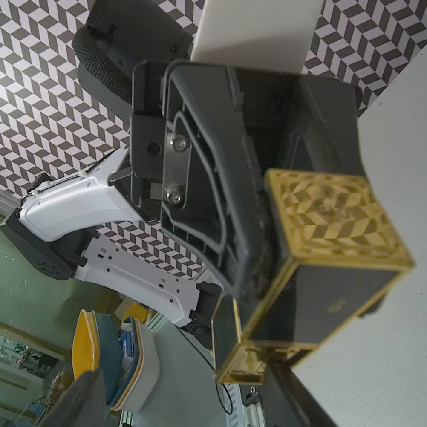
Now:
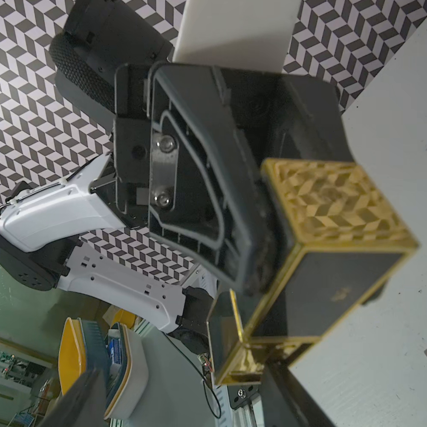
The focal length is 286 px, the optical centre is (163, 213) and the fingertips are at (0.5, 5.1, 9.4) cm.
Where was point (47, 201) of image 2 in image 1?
[67, 193]
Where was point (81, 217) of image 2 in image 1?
[99, 209]
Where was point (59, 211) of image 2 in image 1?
[78, 202]
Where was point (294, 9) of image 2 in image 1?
[316, 5]
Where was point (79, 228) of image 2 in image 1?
[97, 219]
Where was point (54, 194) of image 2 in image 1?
[74, 185]
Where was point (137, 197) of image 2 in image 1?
[151, 192]
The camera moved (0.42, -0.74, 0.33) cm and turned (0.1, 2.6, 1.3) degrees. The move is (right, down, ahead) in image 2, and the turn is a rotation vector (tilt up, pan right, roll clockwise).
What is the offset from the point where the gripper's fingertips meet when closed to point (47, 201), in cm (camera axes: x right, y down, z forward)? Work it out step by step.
In image 1: (67, 193)
Lens distortion: small
Corrected for the turn = (67, 193) rotated by (-0.1, -2.6, -1.3) degrees = (52, 196)
Disparity in x = 52 − 47 = 5 px, too small to triangulate
Depth ≈ 31.4 cm
Right of the camera = (x − centre x) × depth ÷ focal length = (47 − 163) × 31.4 ÷ 286 = -12.7 cm
Down from the camera = (y − centre y) × depth ÷ focal length = (201 − 213) × 31.4 ÷ 286 = -1.3 cm
From the fingertips = (right, down, depth) − fingertips = (-12.7, -1.3, 31.4) − (0.5, 5.1, 9.4) = (-13.2, -6.4, 22.0) cm
Would the fingertips close on that exact spot? no
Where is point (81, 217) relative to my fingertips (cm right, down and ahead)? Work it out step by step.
In image 1: (99, 209)
Lens distortion: small
Corrected for the turn = (99, 209) rotated by (-0.1, -2.6, -1.3) degrees = (85, 211)
Disparity in y = 211 − 217 = -6 px, too small to triangulate
Depth ≈ 31.1 cm
Right of the camera = (x − centre x) × depth ÷ focal length = (81 − 163) × 31.1 ÷ 286 = -8.9 cm
Down from the camera = (y − centre y) × depth ÷ focal length = (217 − 213) × 31.1 ÷ 286 = 0.4 cm
From the fingertips = (right, down, depth) − fingertips = (-8.9, 0.4, 31.1) − (0.5, 5.1, 9.4) = (-9.4, -4.7, 21.7) cm
Would the fingertips close on that exact spot? no
